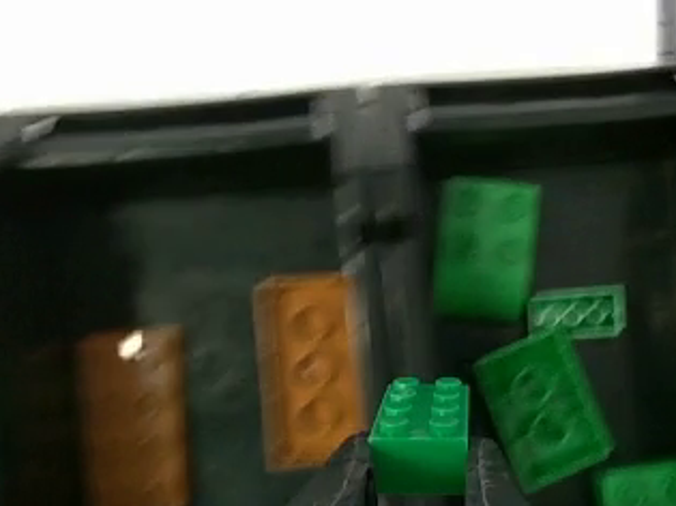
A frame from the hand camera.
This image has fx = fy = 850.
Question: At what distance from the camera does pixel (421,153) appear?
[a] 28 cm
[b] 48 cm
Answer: [a] 28 cm

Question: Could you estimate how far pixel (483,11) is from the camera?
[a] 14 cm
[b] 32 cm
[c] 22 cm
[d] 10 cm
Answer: [b] 32 cm

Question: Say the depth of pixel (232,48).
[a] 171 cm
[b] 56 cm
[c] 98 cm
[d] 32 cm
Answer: [d] 32 cm

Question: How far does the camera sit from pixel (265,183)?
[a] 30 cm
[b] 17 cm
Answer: [a] 30 cm

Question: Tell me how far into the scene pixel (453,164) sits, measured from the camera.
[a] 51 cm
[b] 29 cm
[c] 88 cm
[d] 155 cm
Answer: [b] 29 cm

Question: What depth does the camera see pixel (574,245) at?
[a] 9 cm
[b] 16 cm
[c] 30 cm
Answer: [c] 30 cm

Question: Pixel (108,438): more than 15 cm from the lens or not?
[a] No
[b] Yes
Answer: [b] Yes

